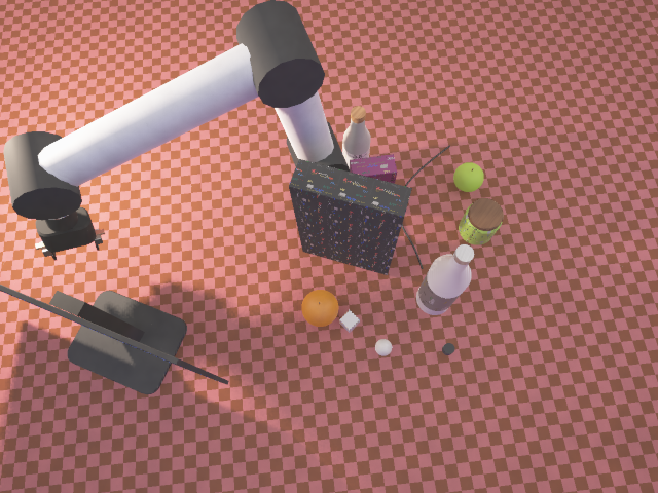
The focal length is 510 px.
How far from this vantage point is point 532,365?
1057 mm

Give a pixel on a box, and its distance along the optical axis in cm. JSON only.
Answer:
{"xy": [348, 215], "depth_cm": 88.3}

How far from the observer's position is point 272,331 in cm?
109.5

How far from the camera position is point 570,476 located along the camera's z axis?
984 mm

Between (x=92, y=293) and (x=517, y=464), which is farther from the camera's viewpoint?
(x=92, y=293)

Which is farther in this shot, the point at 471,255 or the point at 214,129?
the point at 214,129

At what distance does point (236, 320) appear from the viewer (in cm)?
110.4

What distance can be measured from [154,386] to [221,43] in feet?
2.951

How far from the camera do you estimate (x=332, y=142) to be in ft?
3.165

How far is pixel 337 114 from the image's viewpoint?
1.280m

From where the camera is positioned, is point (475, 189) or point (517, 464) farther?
point (475, 189)

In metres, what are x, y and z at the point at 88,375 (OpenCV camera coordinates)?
(-0.509, 0.273, 1.072)

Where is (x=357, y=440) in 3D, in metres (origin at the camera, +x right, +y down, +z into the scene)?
(0.057, 0.389, 1.015)

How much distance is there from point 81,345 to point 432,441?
76.1cm

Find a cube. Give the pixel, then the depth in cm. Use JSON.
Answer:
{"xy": [349, 320], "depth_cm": 106.7}

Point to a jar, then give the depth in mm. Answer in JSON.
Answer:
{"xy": [481, 221], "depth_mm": 1068}

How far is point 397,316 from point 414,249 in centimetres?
16.1

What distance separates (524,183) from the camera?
1.201 meters

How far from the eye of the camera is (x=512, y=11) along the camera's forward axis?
1.379m

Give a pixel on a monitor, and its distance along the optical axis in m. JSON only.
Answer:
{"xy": [113, 352], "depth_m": 1.077}

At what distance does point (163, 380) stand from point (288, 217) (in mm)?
449
